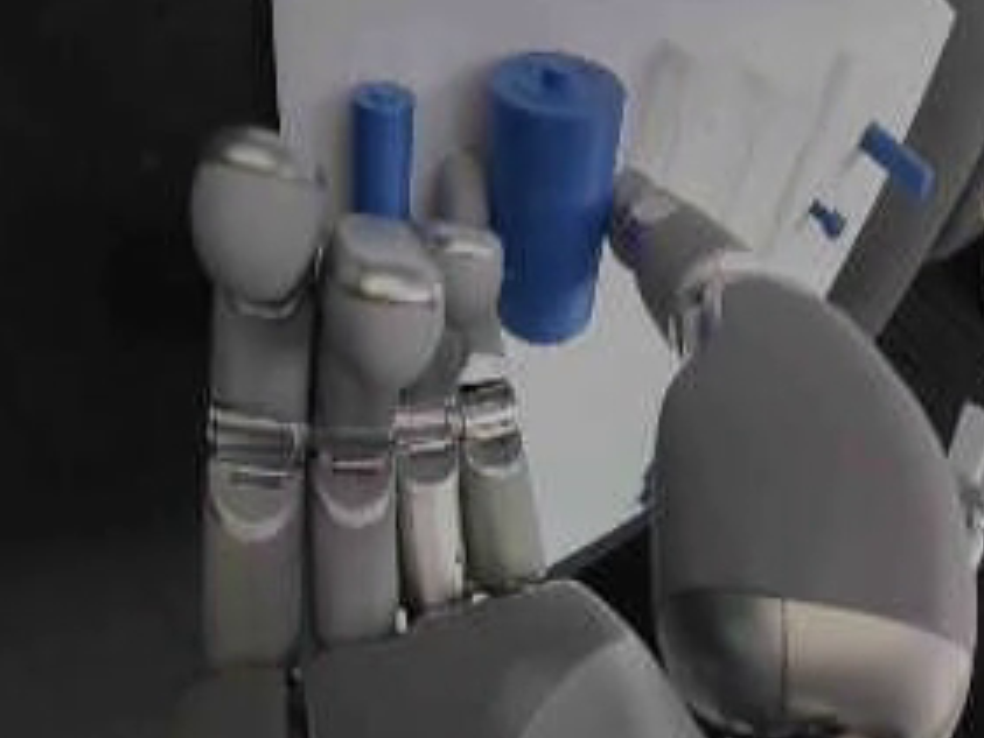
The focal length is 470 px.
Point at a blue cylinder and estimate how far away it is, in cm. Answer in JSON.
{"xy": [555, 117], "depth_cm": 9.8}
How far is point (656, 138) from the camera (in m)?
0.153
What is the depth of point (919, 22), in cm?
20.3
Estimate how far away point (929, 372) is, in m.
1.526
